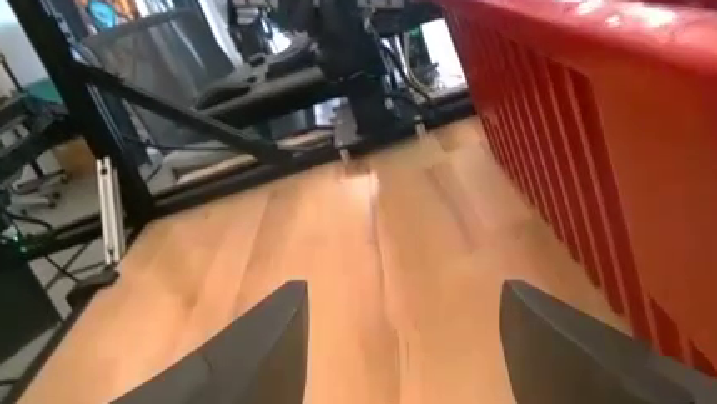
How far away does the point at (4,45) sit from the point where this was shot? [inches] 184.2 inches.
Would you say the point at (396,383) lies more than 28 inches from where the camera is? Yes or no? No.
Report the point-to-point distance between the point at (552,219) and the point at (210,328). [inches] 11.7 inches.
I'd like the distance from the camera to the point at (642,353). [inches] 2.9 inches.
